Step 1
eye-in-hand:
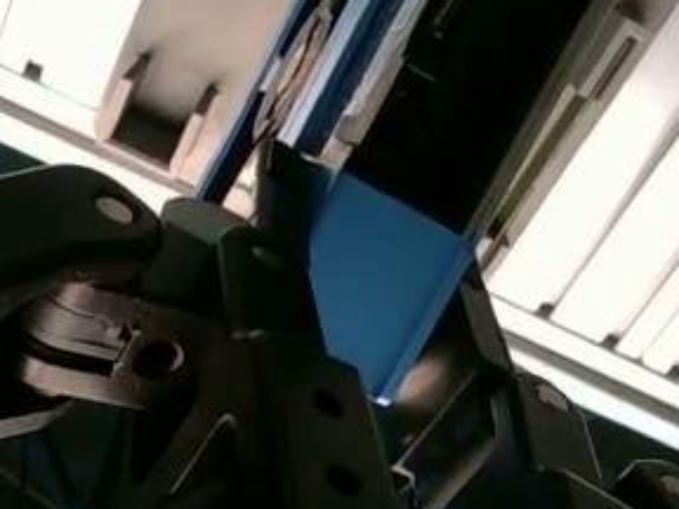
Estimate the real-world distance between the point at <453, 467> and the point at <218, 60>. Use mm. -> 329
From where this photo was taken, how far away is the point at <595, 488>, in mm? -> 99
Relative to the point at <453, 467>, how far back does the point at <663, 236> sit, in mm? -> 341
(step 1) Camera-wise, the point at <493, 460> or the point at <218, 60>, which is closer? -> point at <493, 460>
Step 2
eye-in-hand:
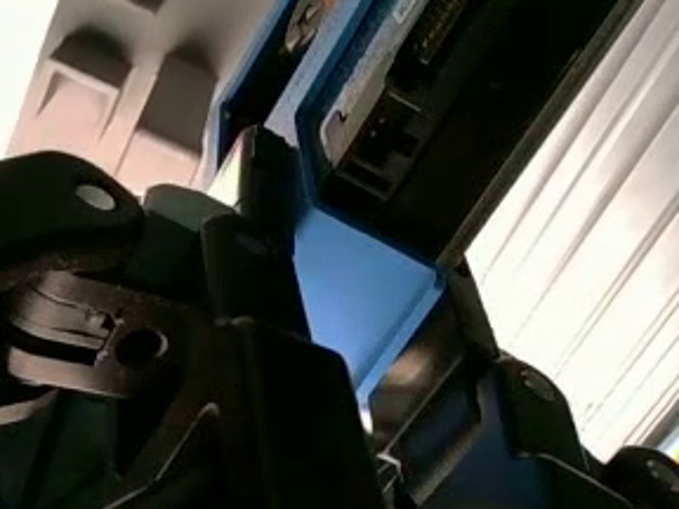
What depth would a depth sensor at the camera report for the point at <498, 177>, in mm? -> 141
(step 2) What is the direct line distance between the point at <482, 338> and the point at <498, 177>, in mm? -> 25
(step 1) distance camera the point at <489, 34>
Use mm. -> 135
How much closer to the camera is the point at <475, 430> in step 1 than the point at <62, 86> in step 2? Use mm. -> 364
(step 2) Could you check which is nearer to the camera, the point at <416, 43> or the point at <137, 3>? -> point at <416, 43>
